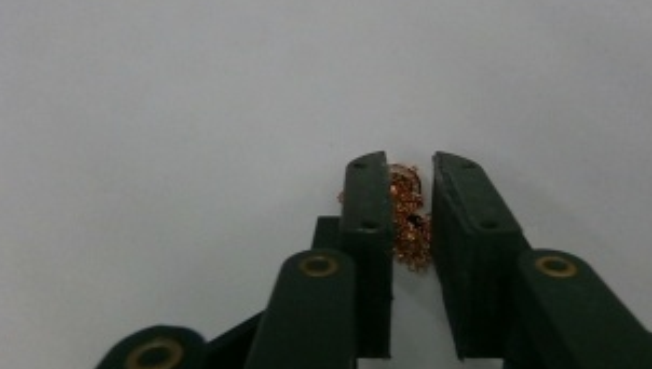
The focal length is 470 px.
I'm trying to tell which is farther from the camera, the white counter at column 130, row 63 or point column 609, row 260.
white counter at column 130, row 63

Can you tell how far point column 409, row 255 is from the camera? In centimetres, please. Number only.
9.2

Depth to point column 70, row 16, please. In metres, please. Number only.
0.144

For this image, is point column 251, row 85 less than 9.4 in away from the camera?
Yep

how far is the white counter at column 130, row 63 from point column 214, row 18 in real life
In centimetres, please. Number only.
2.7

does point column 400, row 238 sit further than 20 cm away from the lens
Nope

